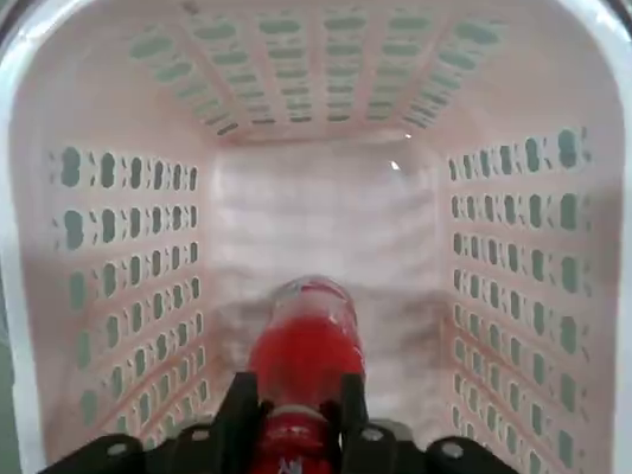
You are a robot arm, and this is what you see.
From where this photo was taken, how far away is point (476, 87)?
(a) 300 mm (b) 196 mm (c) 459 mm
b
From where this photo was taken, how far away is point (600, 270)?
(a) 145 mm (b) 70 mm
a
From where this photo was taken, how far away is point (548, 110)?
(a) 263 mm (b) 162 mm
b
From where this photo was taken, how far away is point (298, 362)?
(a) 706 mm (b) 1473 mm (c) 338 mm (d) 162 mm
d
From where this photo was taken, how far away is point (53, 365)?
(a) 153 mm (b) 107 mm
a
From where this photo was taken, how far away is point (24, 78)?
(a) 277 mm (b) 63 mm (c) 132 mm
c
